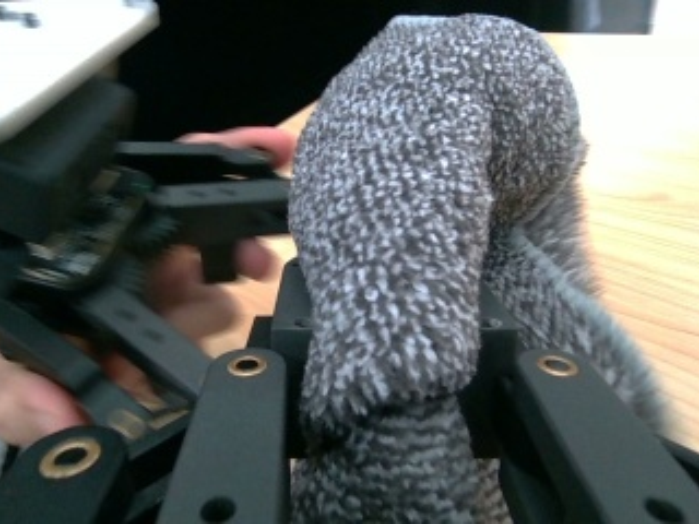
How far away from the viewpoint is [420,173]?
0.078 m

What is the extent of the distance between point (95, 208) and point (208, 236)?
1.40 inches

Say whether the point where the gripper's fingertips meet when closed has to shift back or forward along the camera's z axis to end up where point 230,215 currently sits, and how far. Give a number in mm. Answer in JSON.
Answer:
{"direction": "forward", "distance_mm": 45}

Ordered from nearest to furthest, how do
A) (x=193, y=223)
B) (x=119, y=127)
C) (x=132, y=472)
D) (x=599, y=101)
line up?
(x=132, y=472), (x=119, y=127), (x=193, y=223), (x=599, y=101)

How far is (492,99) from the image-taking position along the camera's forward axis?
3.47 inches

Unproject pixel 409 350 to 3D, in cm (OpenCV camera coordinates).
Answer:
(0.8, 1.2, 6.6)

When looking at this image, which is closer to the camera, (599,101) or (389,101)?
(389,101)

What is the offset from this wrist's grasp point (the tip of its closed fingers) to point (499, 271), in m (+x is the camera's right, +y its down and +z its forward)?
(0.030, -0.004, 0.003)

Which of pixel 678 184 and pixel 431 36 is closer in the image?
pixel 431 36

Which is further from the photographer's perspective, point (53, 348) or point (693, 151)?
point (693, 151)

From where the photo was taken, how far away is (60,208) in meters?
0.118

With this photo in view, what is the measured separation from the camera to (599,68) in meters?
0.440

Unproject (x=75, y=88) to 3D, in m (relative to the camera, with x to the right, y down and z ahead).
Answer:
(-0.067, -0.043, 0.114)

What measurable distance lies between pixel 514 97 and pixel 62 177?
0.101 meters

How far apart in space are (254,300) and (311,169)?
0.246m

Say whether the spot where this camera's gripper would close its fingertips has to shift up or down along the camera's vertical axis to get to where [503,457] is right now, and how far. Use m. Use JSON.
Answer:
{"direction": "down", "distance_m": 0.024}

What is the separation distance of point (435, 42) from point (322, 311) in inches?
2.22

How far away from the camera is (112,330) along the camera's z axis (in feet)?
0.399

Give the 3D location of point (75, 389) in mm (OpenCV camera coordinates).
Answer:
(-65, 31, 111)

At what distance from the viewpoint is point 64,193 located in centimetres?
11.6

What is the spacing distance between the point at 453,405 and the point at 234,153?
0.431 ft

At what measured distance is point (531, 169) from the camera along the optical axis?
98 millimetres

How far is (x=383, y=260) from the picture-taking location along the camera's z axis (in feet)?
0.239

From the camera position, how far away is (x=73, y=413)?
11.5cm

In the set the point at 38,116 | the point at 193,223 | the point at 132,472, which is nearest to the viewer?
the point at 132,472

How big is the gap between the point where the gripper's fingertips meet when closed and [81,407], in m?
0.077
